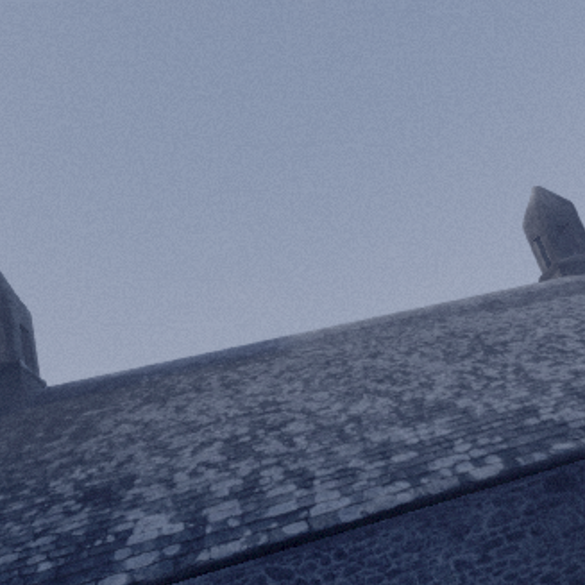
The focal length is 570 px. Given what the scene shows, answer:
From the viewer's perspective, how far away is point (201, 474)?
11.7 meters

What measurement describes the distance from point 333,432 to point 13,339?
10027 mm

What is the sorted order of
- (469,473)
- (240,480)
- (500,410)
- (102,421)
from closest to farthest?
1. (469,473)
2. (240,480)
3. (500,410)
4. (102,421)

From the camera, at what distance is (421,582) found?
927 centimetres

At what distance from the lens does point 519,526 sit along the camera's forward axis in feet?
31.9

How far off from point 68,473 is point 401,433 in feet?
23.8

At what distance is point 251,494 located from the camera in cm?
1078

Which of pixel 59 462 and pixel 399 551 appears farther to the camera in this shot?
pixel 59 462

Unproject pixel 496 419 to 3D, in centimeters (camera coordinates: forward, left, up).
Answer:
(1177, -445, -281)

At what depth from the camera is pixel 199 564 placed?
920 centimetres

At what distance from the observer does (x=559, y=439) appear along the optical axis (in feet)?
35.2

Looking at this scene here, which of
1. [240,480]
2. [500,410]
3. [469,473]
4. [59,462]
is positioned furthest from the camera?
[59,462]

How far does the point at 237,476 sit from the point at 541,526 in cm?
602

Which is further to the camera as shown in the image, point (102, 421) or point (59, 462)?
point (102, 421)

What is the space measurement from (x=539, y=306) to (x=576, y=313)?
136 centimetres

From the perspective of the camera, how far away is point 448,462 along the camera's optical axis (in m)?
10.6

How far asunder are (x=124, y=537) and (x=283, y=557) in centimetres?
296

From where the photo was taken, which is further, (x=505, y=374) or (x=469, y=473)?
(x=505, y=374)

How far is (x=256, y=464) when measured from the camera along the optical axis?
1172 cm

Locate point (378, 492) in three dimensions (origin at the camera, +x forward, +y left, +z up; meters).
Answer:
(10.13, -1.60, -3.78)

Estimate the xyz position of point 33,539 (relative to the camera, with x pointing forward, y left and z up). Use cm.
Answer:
(1066, 474, -463)

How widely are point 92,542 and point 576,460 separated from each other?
30.2 feet

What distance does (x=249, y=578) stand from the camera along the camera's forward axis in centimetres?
928
